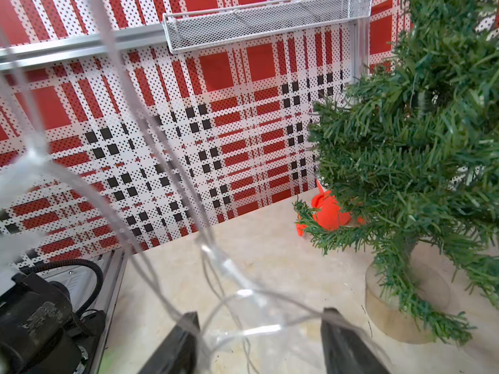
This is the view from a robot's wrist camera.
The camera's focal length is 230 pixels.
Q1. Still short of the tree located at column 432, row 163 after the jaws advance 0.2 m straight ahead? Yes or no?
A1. no

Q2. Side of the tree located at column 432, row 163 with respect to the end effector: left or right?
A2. right

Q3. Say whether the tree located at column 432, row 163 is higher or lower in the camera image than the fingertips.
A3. higher

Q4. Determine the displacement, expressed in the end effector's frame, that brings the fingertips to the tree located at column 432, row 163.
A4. right: 0.136 m, up: 0.032 m, forward: 0.110 m

